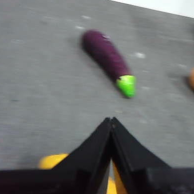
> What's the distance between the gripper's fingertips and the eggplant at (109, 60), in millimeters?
245 millimeters in a straight line.
